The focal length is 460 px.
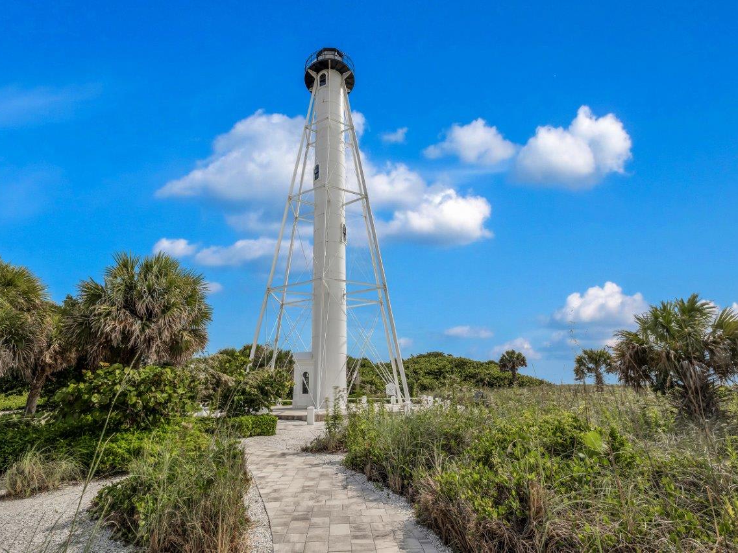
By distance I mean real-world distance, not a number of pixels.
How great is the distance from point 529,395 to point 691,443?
3.66m

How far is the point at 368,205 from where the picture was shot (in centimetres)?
2227

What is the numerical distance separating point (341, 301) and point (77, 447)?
45.8 ft

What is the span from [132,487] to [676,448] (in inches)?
256

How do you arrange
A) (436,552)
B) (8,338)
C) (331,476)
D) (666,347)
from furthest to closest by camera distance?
(8,338) → (666,347) → (331,476) → (436,552)

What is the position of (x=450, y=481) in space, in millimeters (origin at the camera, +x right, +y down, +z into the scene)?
(958, 2434, 5453)

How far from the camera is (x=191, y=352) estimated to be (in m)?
14.4

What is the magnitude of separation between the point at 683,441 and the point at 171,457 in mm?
6315

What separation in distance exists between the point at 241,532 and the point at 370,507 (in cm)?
188

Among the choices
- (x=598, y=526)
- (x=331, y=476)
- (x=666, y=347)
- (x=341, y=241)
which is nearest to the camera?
(x=598, y=526)

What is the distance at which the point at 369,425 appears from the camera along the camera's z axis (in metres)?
9.39

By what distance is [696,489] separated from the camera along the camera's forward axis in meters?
4.69

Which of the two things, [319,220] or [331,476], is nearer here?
[331,476]

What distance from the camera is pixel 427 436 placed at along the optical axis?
772 centimetres

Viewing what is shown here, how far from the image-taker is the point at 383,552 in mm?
4765

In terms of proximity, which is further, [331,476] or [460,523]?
[331,476]

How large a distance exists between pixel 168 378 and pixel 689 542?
836 cm

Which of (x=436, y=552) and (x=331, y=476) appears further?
(x=331, y=476)

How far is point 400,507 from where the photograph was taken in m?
6.20

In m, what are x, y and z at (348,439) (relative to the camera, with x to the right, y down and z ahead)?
(-0.48, 3.67, 10.29)

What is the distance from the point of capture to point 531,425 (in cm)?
628

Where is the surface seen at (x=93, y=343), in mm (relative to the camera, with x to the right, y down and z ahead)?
(-8042, 1965, 13070)

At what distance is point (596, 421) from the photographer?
697cm
